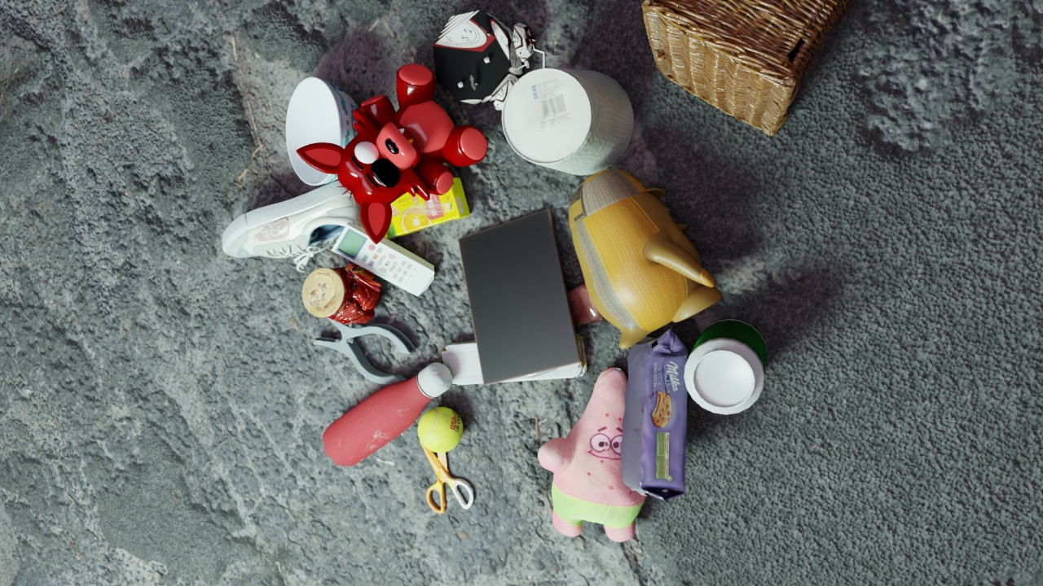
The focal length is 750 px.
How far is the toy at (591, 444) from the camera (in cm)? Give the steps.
Edge pixels: (600, 373), (628, 540)
True size across the line of sight ≈ 22.5 cm
Size in pixels = √((628 − 600)² + (540 − 373)²) = 169 px
Depth = focal length × true size / size in pixels = 750 × 22.5 / 169 = 99.9 cm
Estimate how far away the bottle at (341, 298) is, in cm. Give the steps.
Edge pixels: (301, 294), (380, 294)
True size across the line of sight ≈ 11.3 cm
Size in pixels = 380 − 301 = 79 px
Depth = focal length × true size / size in pixels = 750 × 11.3 / 79 = 107.3 cm
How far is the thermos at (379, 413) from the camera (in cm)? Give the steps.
Edge pixels: (325, 454), (449, 369)
True size across the line of sight ≈ 21.9 cm
Size in pixels = √((449 − 325)² + (454 − 369)²) = 150 px
Depth = focal length × true size / size in pixels = 750 × 21.9 / 150 = 109.5 cm
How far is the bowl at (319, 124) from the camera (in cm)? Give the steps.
Edge pixels: (319, 78), (319, 185)
True size across the line of sight ≈ 15.0 cm
Size in pixels = 185 − 78 = 107 px
Depth = focal length × true size / size in pixels = 750 × 15.0 / 107 = 105.1 cm
